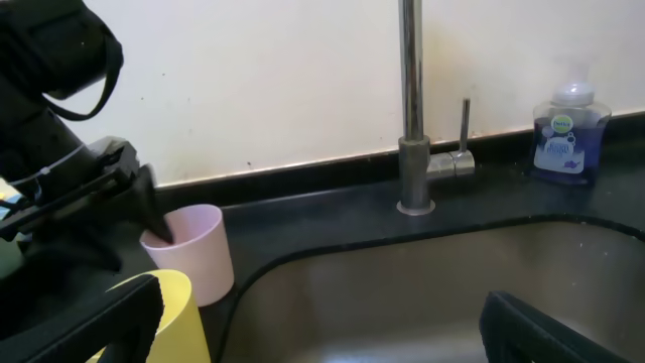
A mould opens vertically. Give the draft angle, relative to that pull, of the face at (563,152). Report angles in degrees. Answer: 7°
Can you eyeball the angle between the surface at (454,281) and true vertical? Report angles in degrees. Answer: 6°
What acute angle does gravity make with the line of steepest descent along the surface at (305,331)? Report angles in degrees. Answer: 12°
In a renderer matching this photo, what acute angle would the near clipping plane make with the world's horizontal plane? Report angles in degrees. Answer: 63°
